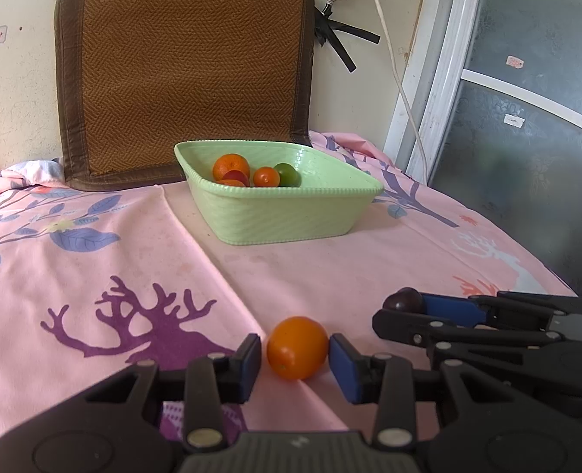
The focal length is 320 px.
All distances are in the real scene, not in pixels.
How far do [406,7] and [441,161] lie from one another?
355 mm

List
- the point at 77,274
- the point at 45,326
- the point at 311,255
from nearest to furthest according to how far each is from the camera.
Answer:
the point at 45,326 → the point at 77,274 → the point at 311,255

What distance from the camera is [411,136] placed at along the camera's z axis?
66.3 cm

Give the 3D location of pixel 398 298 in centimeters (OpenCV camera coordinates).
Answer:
(6.9, 3.9, 19.4)

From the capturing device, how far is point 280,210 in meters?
0.24

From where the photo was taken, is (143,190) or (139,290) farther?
(143,190)

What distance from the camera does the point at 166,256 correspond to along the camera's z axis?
0.736ft

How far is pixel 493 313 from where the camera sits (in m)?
0.17

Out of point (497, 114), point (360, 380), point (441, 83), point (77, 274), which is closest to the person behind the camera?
point (360, 380)

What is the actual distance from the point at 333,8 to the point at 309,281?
50.0 cm

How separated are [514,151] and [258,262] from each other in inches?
20.91

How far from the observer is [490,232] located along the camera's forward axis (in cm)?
41.1

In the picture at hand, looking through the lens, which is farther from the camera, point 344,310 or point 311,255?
point 311,255

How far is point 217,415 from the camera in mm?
65

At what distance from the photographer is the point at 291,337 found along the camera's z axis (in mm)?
141

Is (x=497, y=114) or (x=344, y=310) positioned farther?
(x=497, y=114)

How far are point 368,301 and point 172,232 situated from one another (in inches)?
6.45

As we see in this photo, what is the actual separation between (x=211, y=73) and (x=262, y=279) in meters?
0.34

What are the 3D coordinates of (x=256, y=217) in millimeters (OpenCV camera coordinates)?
(-25, -14, 239)

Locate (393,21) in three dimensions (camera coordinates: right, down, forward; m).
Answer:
(0.207, -0.455, 0.539)

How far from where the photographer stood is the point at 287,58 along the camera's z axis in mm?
454

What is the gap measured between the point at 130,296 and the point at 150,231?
0.08m

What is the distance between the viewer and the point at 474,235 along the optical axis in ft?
1.27
